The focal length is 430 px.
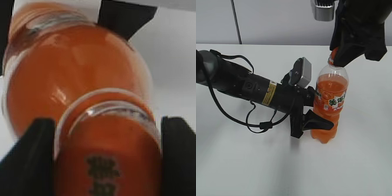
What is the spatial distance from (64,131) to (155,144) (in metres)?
0.025

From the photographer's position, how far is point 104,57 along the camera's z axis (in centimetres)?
16.0

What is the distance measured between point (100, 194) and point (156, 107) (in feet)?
0.868

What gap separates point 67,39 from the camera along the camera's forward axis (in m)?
0.167

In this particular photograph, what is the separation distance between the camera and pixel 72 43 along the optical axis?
0.165 m

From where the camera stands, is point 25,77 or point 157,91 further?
point 157,91

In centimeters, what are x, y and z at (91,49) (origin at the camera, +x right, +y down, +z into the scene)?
(-0.3, -1.9, 16.2)

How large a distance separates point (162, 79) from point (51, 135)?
0.869ft

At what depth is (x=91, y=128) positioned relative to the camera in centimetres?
11.0

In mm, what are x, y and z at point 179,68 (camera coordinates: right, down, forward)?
(70, -25, 364)

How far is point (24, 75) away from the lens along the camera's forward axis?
0.534ft

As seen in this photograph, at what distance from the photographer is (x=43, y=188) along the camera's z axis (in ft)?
0.331

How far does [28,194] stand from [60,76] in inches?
2.91

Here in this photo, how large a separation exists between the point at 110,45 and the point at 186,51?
208 millimetres

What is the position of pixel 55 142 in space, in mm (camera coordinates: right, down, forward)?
(-11, 12, 116)

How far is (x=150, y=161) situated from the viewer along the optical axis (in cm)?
10.9

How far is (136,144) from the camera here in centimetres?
10.8

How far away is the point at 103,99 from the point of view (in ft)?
0.401

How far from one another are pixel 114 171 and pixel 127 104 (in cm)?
2.2
